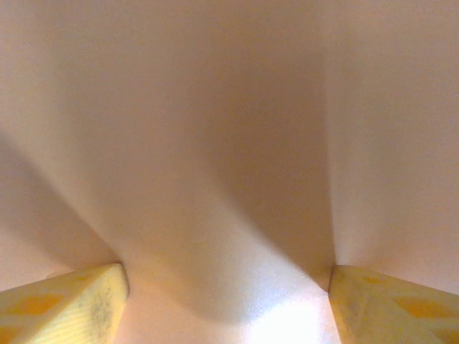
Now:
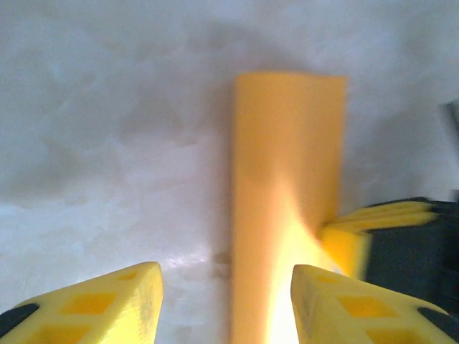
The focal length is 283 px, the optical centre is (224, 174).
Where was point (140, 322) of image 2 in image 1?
on the gripper
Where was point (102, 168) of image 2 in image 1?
out of view
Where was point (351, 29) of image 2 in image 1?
out of view
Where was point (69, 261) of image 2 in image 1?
out of view
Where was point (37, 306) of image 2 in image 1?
on the gripper
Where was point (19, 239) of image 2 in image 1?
out of view
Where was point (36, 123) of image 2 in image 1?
out of view
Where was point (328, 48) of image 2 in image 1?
out of view
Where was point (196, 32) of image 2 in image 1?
out of view
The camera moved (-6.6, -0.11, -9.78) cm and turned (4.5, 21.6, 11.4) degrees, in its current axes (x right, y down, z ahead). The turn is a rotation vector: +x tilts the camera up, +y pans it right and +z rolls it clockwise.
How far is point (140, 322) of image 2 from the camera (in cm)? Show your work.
In image 1: it moves with the camera, so can't triangulate
Depth by eye ≈ 7.3 cm
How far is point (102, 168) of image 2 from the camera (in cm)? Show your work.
In image 1: out of view, so can't triangulate
Depth by eye ≈ 12.5 cm
